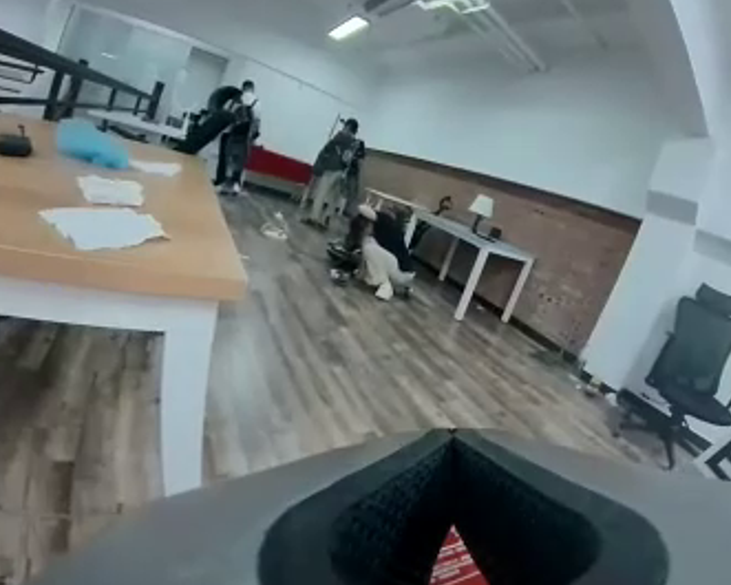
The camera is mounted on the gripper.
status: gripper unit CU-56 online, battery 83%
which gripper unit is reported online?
CU-56
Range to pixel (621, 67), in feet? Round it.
approximately 7 feet
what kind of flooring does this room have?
wood-look planks
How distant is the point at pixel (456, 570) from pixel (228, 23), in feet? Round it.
approximately 22 feet
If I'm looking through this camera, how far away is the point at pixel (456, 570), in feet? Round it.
approximately 1 foot
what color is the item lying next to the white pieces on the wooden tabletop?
blue
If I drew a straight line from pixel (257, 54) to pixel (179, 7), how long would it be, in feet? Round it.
approximately 5 feet
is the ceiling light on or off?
on
